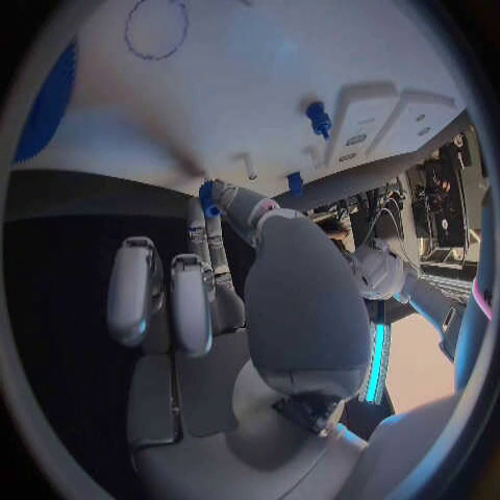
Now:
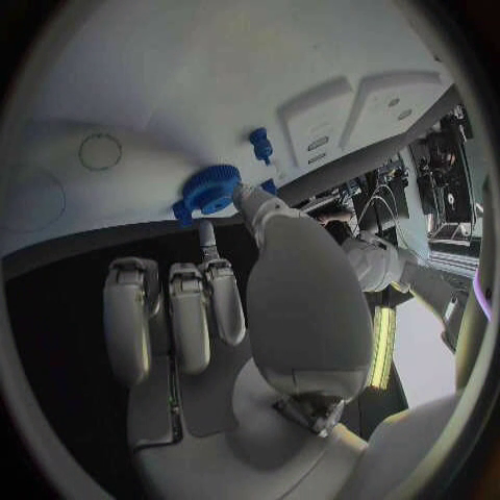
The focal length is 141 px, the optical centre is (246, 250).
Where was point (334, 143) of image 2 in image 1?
[366, 145]
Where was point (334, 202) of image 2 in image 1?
[332, 218]
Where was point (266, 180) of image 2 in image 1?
[293, 172]
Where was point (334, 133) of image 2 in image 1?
[371, 134]
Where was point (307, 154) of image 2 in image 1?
[343, 150]
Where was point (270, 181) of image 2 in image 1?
[297, 174]
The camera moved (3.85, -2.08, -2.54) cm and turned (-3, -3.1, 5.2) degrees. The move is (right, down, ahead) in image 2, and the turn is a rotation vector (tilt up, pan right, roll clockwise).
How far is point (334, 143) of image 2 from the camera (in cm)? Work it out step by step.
In image 1: (366, 145)
Lens distortion: too large to triangulate
Depth by eye: about 12.7 cm
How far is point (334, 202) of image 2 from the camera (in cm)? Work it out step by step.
In image 1: (332, 218)
Lens distortion: too large to triangulate
Depth by eye: about 134.6 cm
